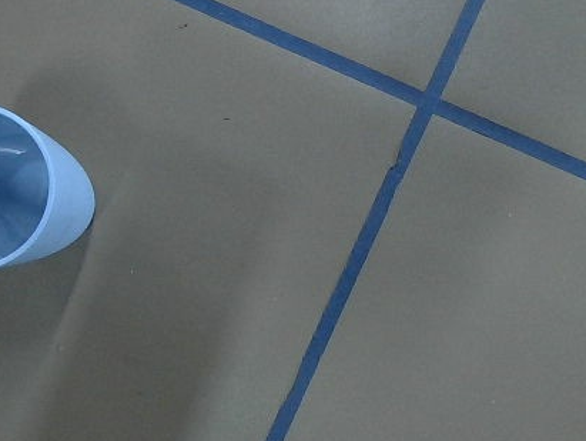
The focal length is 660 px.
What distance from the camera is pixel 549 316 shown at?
0.40 m

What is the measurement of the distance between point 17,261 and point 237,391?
15.8 centimetres

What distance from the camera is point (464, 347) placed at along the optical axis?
40.3 centimetres

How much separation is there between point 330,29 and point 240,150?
9.4 centimetres

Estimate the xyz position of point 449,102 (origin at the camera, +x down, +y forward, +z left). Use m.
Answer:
(-0.073, 0.409, -0.096)

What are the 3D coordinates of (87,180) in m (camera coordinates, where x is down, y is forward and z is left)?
(-0.024, 0.390, 0.123)

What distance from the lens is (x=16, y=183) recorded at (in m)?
0.40

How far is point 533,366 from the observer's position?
40.3 centimetres

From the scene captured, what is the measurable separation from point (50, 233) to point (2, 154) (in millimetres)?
93

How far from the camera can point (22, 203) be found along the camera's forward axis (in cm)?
40.0

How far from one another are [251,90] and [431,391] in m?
0.21

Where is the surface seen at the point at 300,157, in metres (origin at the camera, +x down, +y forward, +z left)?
(-0.039, 0.408, -0.004)

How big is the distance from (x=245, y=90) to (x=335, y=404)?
20.0cm

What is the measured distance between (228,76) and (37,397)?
23.1 centimetres

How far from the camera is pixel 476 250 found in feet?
1.33

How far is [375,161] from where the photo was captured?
1.337ft

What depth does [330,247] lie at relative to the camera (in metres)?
0.41

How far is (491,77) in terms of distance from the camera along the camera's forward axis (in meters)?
0.41
